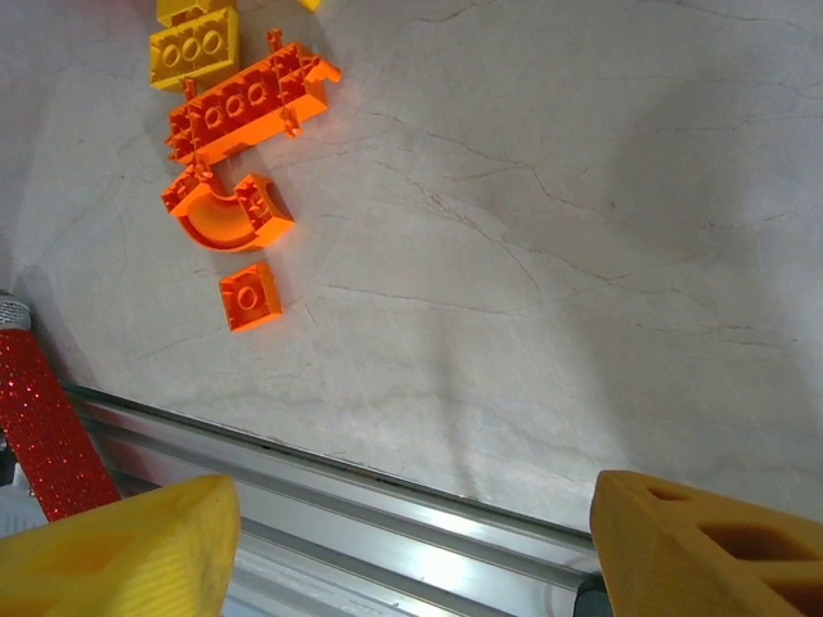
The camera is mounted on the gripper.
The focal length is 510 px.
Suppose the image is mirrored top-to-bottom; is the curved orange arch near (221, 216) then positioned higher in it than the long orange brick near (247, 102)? yes
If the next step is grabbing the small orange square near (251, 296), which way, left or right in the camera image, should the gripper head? left
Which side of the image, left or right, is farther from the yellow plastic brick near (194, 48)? right
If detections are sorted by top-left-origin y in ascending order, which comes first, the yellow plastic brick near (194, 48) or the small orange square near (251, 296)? the yellow plastic brick
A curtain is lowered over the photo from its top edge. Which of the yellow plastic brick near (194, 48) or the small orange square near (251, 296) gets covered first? the yellow plastic brick
